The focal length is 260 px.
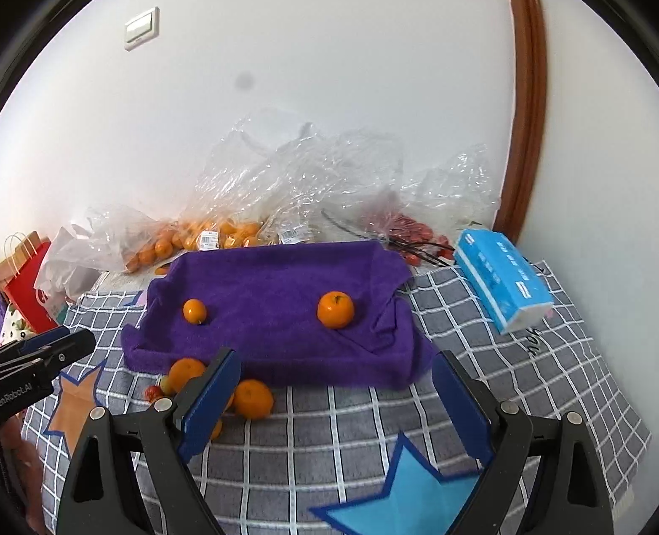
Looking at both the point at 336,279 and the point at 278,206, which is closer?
the point at 336,279

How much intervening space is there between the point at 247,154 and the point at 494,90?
1.693ft

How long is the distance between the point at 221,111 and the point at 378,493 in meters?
0.596

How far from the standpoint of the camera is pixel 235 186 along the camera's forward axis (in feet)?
1.411

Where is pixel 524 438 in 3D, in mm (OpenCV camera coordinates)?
(56, 48, 46)

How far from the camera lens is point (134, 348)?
0.238m

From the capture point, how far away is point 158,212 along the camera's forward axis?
504mm

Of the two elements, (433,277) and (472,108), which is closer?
(433,277)

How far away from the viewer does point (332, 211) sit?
0.384m

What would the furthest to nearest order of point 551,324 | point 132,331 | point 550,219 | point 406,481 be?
point 550,219 → point 551,324 → point 132,331 → point 406,481

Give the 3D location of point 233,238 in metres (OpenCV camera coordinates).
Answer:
(-0.167, -0.052, 0.431)

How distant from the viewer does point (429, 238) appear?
41.4 centimetres

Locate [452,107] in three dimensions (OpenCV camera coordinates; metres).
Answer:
(0.241, -0.325, 0.403)

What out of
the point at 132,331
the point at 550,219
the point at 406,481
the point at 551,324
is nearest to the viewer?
the point at 406,481

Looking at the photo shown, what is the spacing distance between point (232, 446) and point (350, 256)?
302 mm

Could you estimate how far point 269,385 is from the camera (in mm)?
247

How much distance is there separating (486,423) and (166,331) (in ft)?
1.193

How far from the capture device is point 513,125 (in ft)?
1.340

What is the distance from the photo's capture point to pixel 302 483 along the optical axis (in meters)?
0.166

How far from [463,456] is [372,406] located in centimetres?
10.7

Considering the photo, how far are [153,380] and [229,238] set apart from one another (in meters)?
0.265

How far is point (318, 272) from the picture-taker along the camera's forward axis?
390mm
